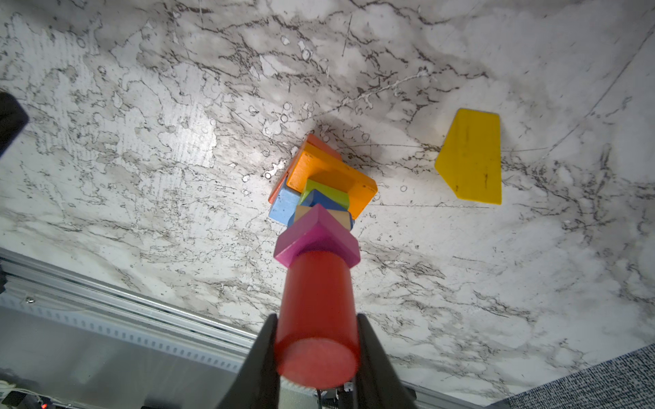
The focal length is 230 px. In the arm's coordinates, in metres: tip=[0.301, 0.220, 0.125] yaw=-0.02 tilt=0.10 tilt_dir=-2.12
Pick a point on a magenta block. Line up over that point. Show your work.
Magenta block: at (317, 235)
Where the gripper would land: (322, 185)
Offset right in the image ≈ -0.001 m
Offset up in the image ≈ 0.027 m (as if seen from straight overhead; perspective puts the point's pixel below the landing spot)
Image right, in the arm's axes = (cos(yaw), sin(yaw)) = (cos(-0.02), sin(-0.02)) = (1.000, -0.020)
Image up, in the arm's axes = (-sin(yaw), cos(yaw)) = (0.020, 1.000)
Move = offset right · image right + offset up · image up = -0.001 · (1.000, -0.020) + 0.027 · (0.020, 1.000) = (0.000, 0.027) m
New position = tip + move = (0.301, 0.220) + (0.000, 0.027) = (0.301, 0.247) m
Length of the move = √(0.000² + 0.027²) = 0.027 m
Lined up before the move (within 0.02 m)? 0.027 ≥ 0.02, so no
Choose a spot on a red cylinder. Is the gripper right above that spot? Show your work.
Red cylinder: at (316, 301)
Where the gripper would land: (322, 185)
Offset right in the image ≈ 0.000 m
Offset up in the image ≈ 0.023 m (as if seen from straight overhead; perspective puts the point's pixel below the landing spot)
Image right, in the arm's axes = (cos(yaw), sin(yaw)) = (cos(-0.02), sin(-0.02)) = (1.000, -0.020)
Image up, in the arm's axes = (-sin(yaw), cos(yaw)) = (0.020, 1.000)
Move = offset right · image right + offset up · image up = 0.000 · (1.000, -0.020) + 0.023 · (0.020, 1.000) = (0.000, 0.023) m
New position = tip + move = (0.301, 0.220) + (0.000, 0.023) = (0.301, 0.243) m
Length of the move = √(0.000² + 0.023²) = 0.023 m
Lined up (within 0.02 m)? 0.023 ≥ 0.02, so no
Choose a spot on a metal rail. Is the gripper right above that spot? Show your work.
Metal rail: at (124, 319)
Where the gripper would land: (322, 185)
Offset right in the image ≈ -0.277 m
Offset up in the image ≈ -0.216 m
Image right, in the arm's axes = (cos(yaw), sin(yaw)) = (cos(-0.02), sin(-0.02)) = (1.000, -0.020)
Image up, in the arm's axes = (-sin(yaw), cos(yaw)) = (0.020, 1.000)
Move = offset right · image right + offset up · image up = -0.277 · (1.000, -0.020) + (-0.216) · (0.020, 1.000) = (-0.281, -0.210) m
New position = tip + move = (0.301, 0.220) + (-0.281, -0.210) = (0.020, 0.010) m
Length of the move = √((-0.281)² + (-0.210)²) = 0.351 m
Lined up (within 0.02 m)? 0.351 ≥ 0.02, so no
